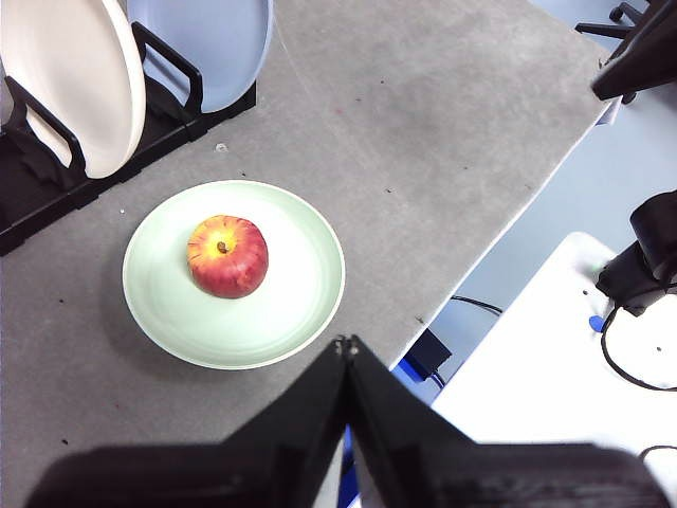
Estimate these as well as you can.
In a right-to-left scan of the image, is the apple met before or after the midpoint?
After

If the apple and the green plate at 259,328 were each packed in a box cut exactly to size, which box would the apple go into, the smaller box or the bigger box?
The smaller box

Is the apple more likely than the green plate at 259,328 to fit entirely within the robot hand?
Yes

